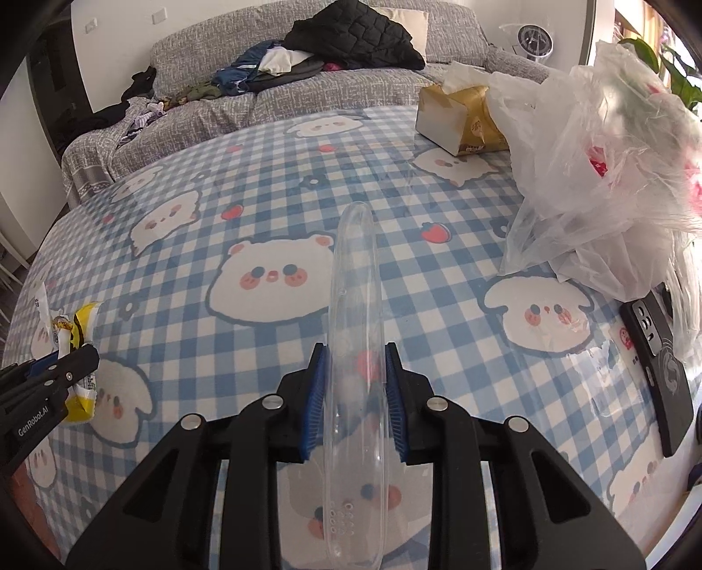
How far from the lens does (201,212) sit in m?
0.241

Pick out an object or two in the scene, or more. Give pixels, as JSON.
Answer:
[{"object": "long clear plastic tray", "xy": [356, 351]}, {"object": "translucent plastic bag", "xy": [606, 176]}]

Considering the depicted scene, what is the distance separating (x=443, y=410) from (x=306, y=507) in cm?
10.1

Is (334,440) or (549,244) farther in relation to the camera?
(549,244)

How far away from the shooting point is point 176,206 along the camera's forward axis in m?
0.254

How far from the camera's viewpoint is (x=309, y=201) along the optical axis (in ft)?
0.777

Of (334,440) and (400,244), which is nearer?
(334,440)

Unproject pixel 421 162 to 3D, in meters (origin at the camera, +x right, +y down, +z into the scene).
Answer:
(0.072, -0.138, 0.276)

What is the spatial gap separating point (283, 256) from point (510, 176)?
269 millimetres

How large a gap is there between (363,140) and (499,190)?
17.7 centimetres

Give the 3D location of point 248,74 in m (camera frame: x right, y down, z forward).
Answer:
(-0.423, -0.821, 0.750)

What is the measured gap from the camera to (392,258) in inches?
7.69

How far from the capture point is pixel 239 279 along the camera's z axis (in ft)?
0.618

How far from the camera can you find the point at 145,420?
0.406ft

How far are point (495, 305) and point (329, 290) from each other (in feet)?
0.376

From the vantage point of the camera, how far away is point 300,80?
29.24 inches

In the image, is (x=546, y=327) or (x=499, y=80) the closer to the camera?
(x=546, y=327)

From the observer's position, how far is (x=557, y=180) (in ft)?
0.459
